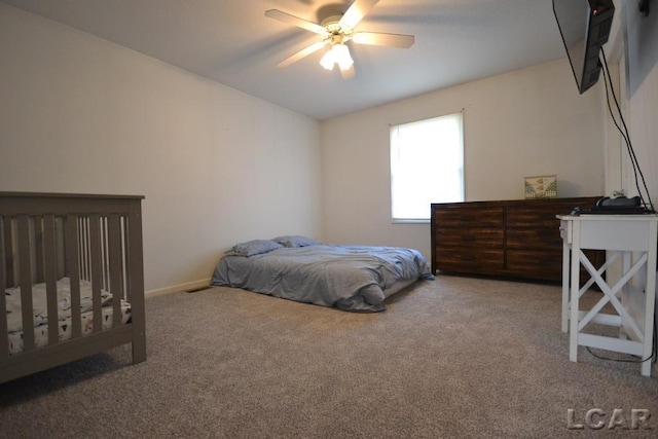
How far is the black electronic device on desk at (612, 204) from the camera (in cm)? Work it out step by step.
Edges: (571, 211), (652, 210)
Actual size ~ 40.0 cm
Size in the image = sqrt((652 - 571)**2 + (211 - 210)**2) = 81 px
Focal length ~ 290 px
Depth = focal length * actual size / size in the image = 290 * 40.0 / 81 = 143.2 cm
